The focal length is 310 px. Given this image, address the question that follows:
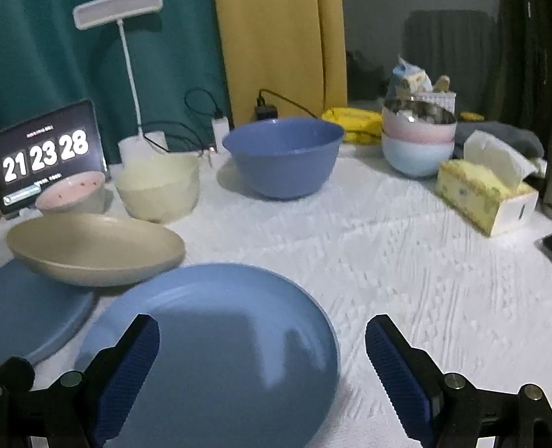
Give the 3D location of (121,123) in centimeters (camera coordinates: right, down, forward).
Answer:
(-31.6, -21.0, 54.8)

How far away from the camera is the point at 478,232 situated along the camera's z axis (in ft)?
1.007

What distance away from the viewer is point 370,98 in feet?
2.687

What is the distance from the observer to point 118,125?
1.810 feet

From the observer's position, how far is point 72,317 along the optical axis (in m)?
0.221

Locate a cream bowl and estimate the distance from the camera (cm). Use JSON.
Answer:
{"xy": [159, 187], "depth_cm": 33.6}

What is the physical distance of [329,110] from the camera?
22.00 inches

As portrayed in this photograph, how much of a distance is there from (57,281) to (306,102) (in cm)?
51.5

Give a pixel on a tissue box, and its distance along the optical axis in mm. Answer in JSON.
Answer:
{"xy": [486, 192], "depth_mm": 287}

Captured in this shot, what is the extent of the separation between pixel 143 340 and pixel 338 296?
0.631 feet

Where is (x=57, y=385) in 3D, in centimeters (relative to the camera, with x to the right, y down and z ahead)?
(-6.1, 4.6, 6.1)

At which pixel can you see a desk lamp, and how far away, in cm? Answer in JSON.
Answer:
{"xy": [119, 7], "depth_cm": 35.9}

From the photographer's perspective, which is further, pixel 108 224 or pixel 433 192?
pixel 433 192

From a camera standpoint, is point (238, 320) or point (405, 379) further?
point (238, 320)

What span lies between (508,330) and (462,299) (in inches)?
2.18

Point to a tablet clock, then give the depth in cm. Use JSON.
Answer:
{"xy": [47, 155], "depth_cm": 45.7}

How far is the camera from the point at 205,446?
0.146 meters

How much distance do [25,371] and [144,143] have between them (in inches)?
19.07

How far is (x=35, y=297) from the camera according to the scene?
0.855ft

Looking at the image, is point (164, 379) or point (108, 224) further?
point (108, 224)

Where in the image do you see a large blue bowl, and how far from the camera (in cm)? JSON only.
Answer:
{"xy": [283, 155], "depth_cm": 33.3}

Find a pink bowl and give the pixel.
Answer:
(72, 192)

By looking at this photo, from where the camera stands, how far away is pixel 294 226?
0.357 metres
